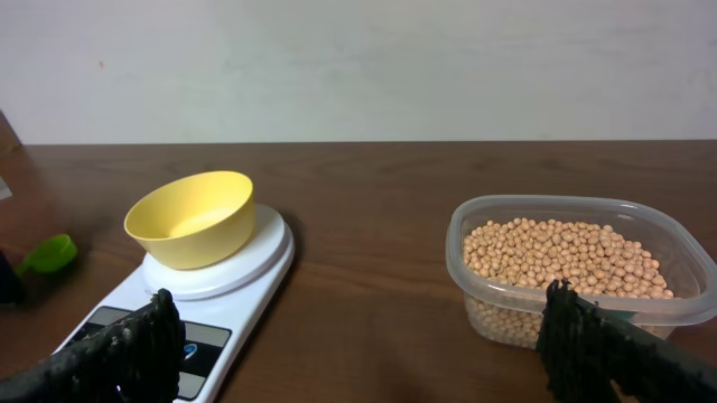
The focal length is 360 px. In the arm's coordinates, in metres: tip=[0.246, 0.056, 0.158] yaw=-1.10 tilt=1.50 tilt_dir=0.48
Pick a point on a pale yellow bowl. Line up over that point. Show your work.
Pale yellow bowl: at (191, 222)
Where the gripper would land: below the image
Error right in the image ≈ -0.190 m
Error up in the image ≈ 0.255 m
Image right, in the arm's axes = (cos(yaw), sin(yaw)) = (cos(-1.10), sin(-1.10)) = (0.454, -0.891)
Image up, in the arm's axes = (-sin(yaw), cos(yaw)) = (0.891, 0.454)
Move = error right × image right + error up × image up = -0.190 × (0.454, -0.891) + 0.255 × (0.891, 0.454) = (0.141, 0.285) m
New position = tip + move = (0.246, 0.056) + (0.141, 0.285) = (0.387, 0.341) m
Distance to move = √(0.141² + 0.285²) = 0.318 m
Lined up already (within 0.02 m)? 0.318 ≥ 0.02, so no
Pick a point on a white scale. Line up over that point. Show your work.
White scale: at (222, 292)
Where the gripper would land: below the image
Error right in the image ≈ -0.132 m
Error up in the image ≈ 0.165 m
Image right, in the arm's axes = (cos(yaw), sin(yaw)) = (cos(-1.10), sin(-1.10)) = (0.454, -0.891)
Image up, in the arm's axes = (-sin(yaw), cos(yaw)) = (0.891, 0.454)
Move = error right × image right + error up × image up = -0.132 × (0.454, -0.891) + 0.165 × (0.891, 0.454) = (0.087, 0.193) m
New position = tip + move = (0.246, 0.056) + (0.087, 0.193) = (0.333, 0.249) m
Distance to move = √(0.087² + 0.193²) = 0.212 m
Lined up already (within 0.02 m)? 0.212 ≥ 0.02, so no
